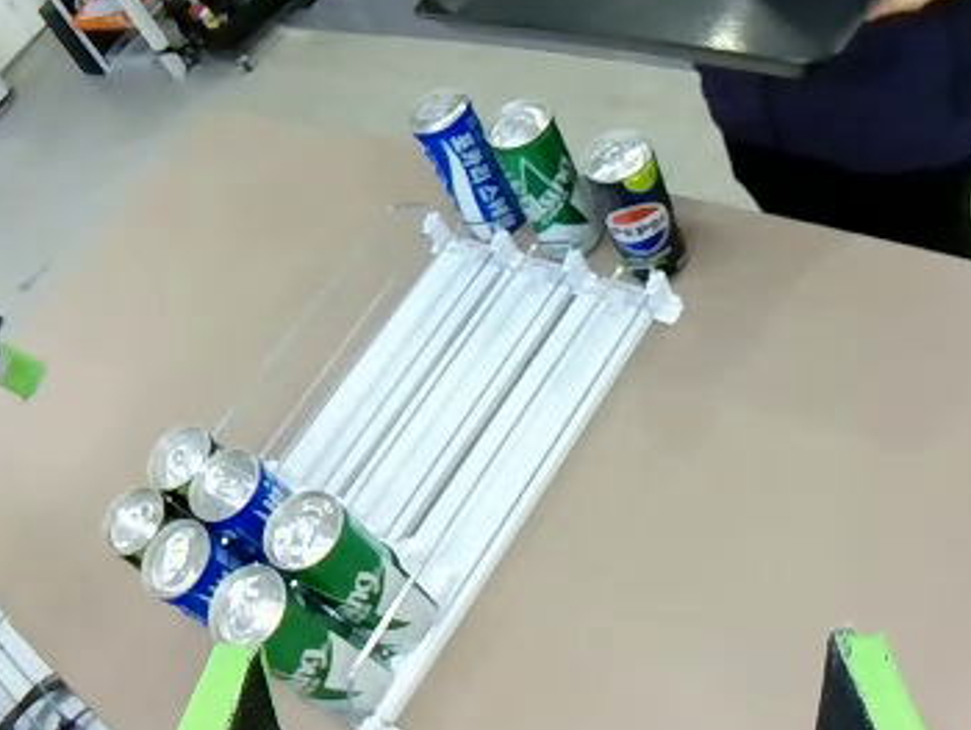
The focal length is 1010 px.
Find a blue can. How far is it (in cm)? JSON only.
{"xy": [448, 129], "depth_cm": 75.9}
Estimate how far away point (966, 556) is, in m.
0.560
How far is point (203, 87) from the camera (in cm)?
292.3
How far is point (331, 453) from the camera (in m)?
0.761
